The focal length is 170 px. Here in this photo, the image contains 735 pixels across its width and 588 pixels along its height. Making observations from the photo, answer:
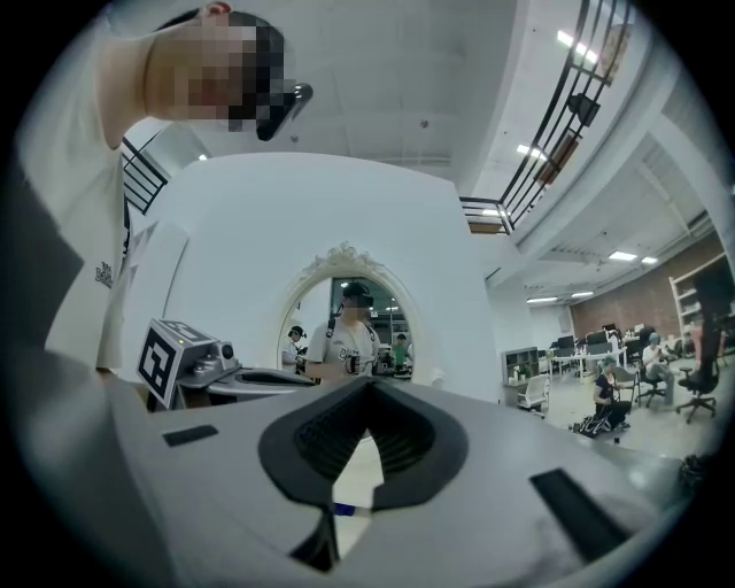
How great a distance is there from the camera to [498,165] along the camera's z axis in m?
3.067

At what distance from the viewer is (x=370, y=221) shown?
0.670 metres

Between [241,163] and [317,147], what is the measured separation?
3607 millimetres

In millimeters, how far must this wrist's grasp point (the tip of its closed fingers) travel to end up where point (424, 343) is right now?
432

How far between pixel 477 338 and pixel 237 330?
880 mm

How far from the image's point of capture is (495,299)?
3.317m

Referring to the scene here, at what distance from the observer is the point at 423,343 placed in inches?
19.17

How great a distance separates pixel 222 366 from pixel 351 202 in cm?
75.7

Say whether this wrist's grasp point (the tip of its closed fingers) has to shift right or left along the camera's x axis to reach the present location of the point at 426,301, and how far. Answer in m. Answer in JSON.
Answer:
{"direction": "right", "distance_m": 0.196}

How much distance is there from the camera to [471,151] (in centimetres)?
296.8

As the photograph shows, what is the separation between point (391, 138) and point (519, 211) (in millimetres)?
3363

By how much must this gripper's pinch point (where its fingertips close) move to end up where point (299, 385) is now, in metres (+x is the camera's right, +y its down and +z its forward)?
(-0.062, 0.044, 0.050)

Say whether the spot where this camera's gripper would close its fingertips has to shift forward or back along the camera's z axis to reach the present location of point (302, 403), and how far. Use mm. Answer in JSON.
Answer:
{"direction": "back", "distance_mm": 43}

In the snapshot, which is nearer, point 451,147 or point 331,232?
point 331,232

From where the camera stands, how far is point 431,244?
24.37 inches

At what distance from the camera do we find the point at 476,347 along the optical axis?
494 mm

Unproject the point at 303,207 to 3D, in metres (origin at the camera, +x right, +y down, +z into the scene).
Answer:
(-0.308, -0.399, 0.761)

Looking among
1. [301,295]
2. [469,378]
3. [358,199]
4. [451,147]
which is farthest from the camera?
[451,147]

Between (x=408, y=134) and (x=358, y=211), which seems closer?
(x=358, y=211)

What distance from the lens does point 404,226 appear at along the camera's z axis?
647mm

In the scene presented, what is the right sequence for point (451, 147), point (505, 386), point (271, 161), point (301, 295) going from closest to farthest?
point (301, 295), point (271, 161), point (505, 386), point (451, 147)

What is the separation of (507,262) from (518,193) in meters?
1.286

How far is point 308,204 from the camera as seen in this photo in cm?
76.2

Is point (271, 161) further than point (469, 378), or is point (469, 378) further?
point (271, 161)

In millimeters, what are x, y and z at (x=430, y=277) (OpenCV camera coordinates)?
(213, -43, 569)

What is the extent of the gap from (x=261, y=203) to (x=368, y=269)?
77.0cm

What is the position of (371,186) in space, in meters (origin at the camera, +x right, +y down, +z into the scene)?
(0.018, -0.499, 0.762)
